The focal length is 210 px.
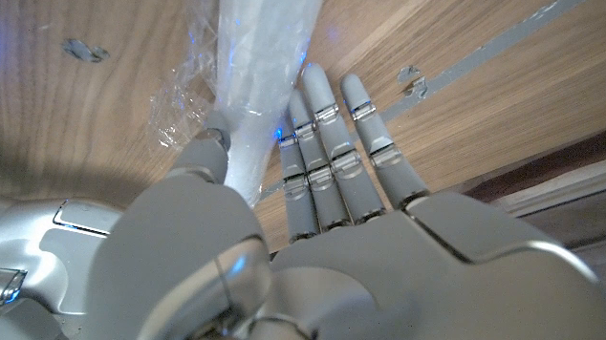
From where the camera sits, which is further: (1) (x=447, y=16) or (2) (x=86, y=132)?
(2) (x=86, y=132)

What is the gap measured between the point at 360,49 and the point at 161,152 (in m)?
0.218

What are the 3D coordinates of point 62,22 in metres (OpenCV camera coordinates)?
(-0.142, -0.080, 0.125)

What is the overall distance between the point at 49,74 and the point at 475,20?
1.019ft

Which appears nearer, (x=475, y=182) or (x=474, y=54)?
(x=474, y=54)

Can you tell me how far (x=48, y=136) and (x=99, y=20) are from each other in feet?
0.461

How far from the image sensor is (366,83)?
0.633 ft

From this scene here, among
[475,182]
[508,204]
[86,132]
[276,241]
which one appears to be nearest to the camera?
[86,132]

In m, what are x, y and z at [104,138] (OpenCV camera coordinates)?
(-0.194, -0.028, 0.204)

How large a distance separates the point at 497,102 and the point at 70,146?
1.461ft

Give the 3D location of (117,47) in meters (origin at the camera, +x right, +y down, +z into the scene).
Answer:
(-0.124, -0.075, 0.140)

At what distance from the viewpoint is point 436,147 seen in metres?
0.295

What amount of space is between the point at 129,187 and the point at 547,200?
22.45 inches

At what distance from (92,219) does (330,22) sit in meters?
0.248

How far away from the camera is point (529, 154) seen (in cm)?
34.3

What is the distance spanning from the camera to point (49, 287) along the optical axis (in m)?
0.164

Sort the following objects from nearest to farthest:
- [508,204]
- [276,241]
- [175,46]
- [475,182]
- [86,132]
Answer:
[175,46] < [86,132] < [508,204] < [475,182] < [276,241]

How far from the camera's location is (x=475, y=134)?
11.14 inches

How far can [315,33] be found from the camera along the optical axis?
0.502ft

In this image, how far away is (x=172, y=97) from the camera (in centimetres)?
17.6

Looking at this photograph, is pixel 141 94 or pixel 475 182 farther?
pixel 475 182

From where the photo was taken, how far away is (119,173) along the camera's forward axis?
9.83 inches

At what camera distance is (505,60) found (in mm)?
195
